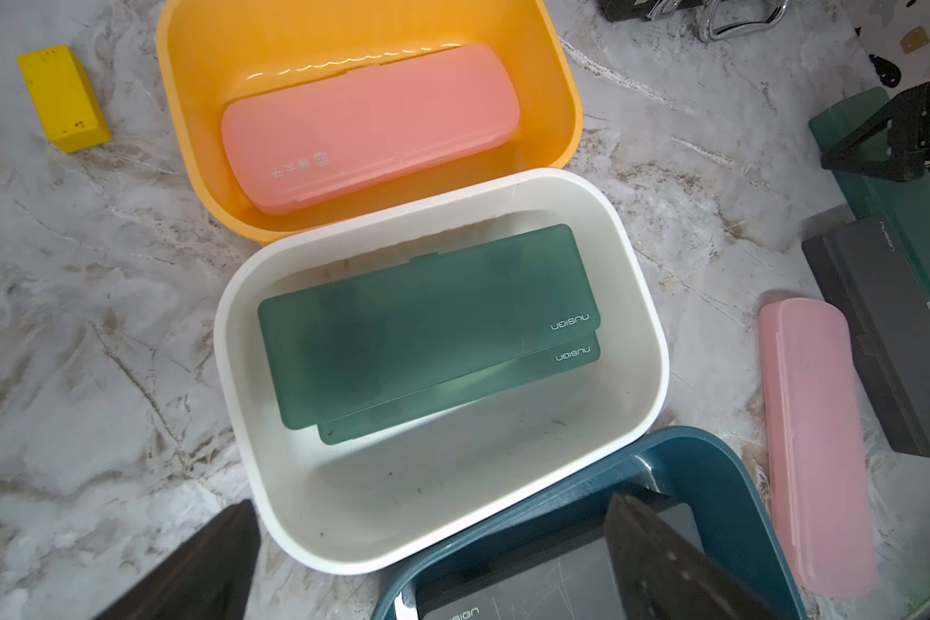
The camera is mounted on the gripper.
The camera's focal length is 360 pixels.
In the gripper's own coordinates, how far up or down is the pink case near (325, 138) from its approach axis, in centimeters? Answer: 7.6 cm up
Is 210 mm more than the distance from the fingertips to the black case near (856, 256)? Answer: no
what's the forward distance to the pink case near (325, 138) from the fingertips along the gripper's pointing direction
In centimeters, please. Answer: 21.2 cm
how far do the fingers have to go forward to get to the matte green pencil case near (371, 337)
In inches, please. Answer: 4.4 in
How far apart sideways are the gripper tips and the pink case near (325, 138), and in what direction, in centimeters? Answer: 7.4 cm to the left
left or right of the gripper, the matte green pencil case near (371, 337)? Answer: left
